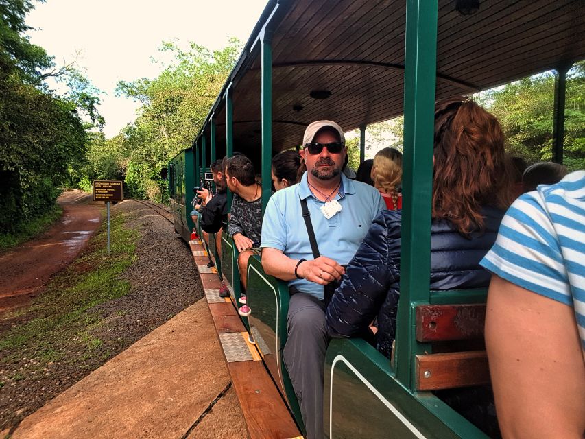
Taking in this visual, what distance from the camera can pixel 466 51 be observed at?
2.98 metres

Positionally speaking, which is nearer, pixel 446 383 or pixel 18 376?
pixel 446 383

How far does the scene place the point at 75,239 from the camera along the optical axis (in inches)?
680

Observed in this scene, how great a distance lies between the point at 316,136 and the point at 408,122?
120 cm

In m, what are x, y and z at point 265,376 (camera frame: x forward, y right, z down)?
(2.82, -0.17, 1.02)

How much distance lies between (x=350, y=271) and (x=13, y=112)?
1431 cm

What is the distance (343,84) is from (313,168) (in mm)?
2043

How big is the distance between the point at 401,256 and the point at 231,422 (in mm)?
2285

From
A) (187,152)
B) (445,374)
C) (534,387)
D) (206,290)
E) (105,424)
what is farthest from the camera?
(187,152)

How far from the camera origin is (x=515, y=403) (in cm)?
71

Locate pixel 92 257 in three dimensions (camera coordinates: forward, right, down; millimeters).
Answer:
(11883, -5463, 1042)

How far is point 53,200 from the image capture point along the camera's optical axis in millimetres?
23938

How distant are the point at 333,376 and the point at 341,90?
329 cm

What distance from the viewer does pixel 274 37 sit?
2822mm

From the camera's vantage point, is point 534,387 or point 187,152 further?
point 187,152

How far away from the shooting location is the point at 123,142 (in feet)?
123

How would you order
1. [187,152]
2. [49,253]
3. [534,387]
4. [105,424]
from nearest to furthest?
[534,387] → [105,424] → [187,152] → [49,253]

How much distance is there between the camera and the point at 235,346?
3424mm

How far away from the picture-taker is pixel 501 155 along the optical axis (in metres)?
1.25

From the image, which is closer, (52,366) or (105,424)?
(105,424)

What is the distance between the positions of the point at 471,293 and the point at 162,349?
148 inches

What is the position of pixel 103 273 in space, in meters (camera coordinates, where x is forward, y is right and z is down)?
(9.16, -3.99, 1.14)

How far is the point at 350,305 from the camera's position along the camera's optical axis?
54.3 inches
